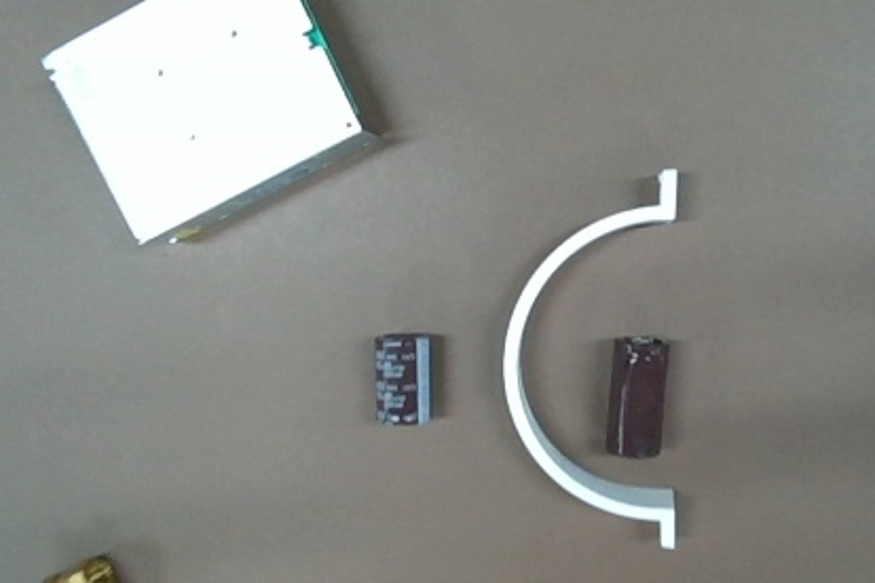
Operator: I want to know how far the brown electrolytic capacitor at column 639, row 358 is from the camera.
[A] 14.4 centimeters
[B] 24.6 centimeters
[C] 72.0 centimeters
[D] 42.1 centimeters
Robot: D
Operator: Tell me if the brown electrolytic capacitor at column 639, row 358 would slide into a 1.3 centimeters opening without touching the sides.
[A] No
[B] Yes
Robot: A
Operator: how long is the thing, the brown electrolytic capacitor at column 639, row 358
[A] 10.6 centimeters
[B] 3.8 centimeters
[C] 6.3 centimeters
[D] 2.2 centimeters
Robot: C
